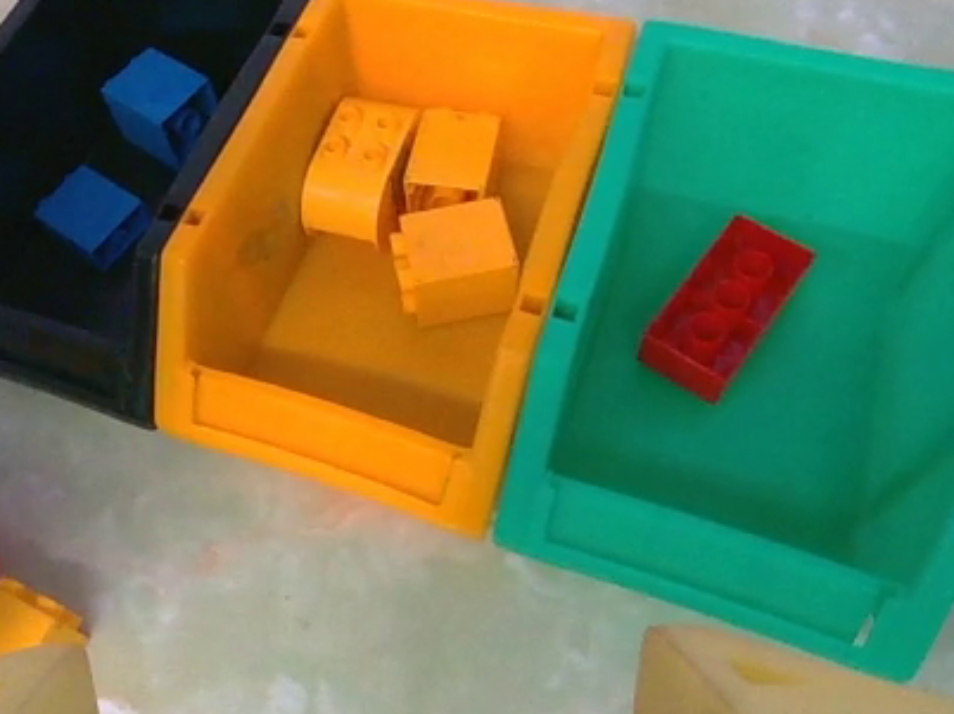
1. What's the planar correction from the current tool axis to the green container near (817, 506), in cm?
right 15.4 / down 11.2
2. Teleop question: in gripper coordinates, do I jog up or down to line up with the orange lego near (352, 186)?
down
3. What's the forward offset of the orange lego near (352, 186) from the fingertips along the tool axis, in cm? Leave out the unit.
27.1
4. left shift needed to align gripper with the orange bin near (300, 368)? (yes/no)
yes
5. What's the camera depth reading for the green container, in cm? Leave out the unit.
30.4
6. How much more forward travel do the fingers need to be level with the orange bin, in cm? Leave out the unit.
24.6
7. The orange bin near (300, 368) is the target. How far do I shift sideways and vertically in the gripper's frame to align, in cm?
left 2.0 / down 9.5
